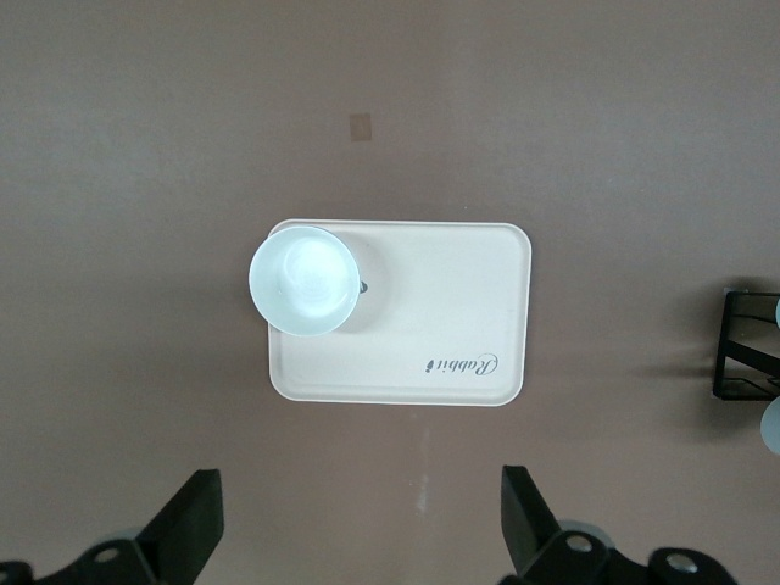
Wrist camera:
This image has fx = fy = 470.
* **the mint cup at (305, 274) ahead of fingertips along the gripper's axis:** 38.7 cm
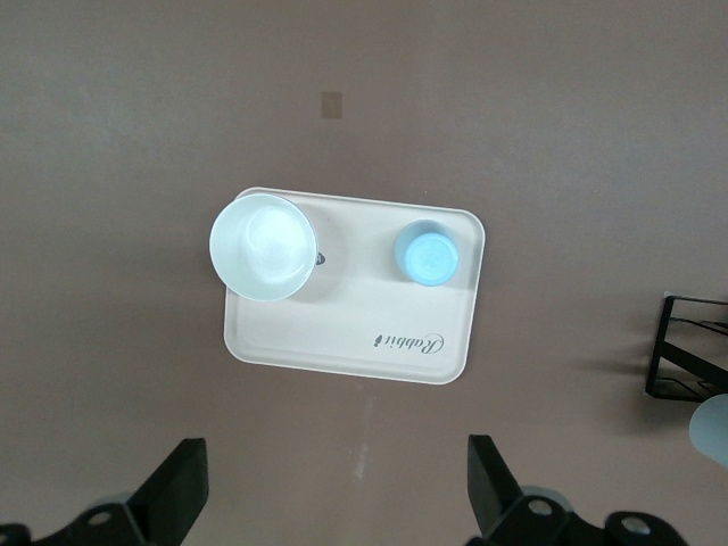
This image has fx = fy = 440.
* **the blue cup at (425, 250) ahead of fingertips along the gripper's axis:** 29.5 cm
